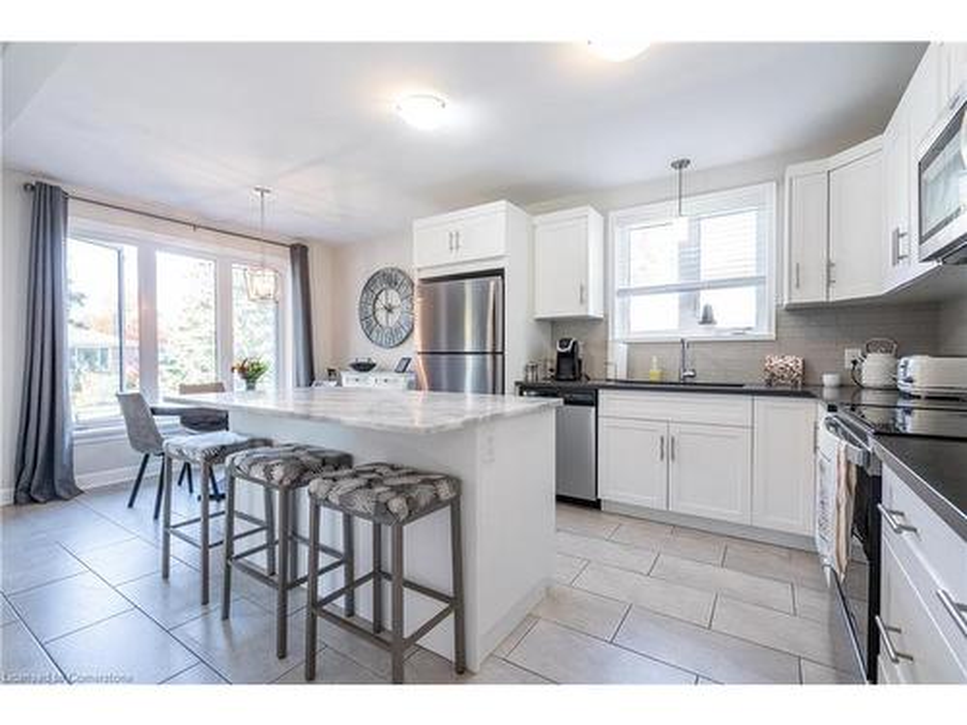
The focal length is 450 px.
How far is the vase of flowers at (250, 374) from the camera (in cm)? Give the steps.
Edge pixels: (231, 369), (268, 369)
Real size ≈ 29.2 cm
Apparent size = 268 − 231 = 37 px
Distance from the camera = focal length × real size ÷ apparent size = 450 × 29.2 ÷ 37 = 355.1 cm
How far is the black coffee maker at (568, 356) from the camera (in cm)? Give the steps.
Edge pixels: (568, 337), (568, 381)
Real size ≈ 34.9 cm
Apparent size = 381 − 337 = 44 px
Distance from the camera = focal length × real size ÷ apparent size = 450 × 34.9 ÷ 44 = 356.9 cm
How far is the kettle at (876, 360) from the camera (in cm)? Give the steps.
Edge pixels: (873, 338), (873, 389)
Real size ≈ 28.4 cm
Apparent size = 389 − 338 = 51 px
Distance from the camera = focal length × real size ÷ apparent size = 450 × 28.4 ÷ 51 = 250.6 cm
